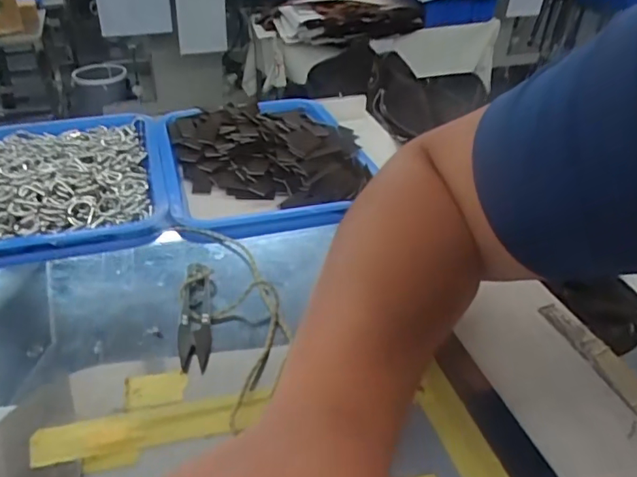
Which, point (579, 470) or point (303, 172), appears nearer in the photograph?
point (579, 470)

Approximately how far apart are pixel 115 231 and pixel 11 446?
21.6 cm

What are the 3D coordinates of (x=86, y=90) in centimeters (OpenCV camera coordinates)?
(-115.6, -74.0, 250.5)

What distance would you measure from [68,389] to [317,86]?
65.8 centimetres

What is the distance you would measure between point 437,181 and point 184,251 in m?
0.22

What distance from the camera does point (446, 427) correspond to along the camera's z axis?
31.5 centimetres

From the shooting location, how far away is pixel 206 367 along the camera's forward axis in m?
0.34

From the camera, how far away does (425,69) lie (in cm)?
216.0

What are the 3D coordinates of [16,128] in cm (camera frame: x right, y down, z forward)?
(-37.8, -13.8, 62.0)

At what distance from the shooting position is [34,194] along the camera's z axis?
1.637 feet

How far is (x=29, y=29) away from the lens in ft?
6.23

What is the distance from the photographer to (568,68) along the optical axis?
0.996ft

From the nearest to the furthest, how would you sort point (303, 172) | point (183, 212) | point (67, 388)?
1. point (67, 388)
2. point (183, 212)
3. point (303, 172)

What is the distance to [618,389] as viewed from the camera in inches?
15.08

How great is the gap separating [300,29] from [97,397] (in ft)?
6.11

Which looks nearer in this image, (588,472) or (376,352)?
(376,352)

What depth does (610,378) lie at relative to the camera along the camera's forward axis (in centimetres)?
38.9

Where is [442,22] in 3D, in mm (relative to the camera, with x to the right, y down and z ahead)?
(464, -820, 2042)

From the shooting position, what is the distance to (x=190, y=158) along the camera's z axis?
24.06 inches

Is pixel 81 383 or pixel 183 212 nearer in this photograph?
pixel 81 383

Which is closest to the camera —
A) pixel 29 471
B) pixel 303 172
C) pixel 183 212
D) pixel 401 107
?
pixel 29 471

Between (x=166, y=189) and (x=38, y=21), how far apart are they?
73.58 inches

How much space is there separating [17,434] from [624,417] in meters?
0.38
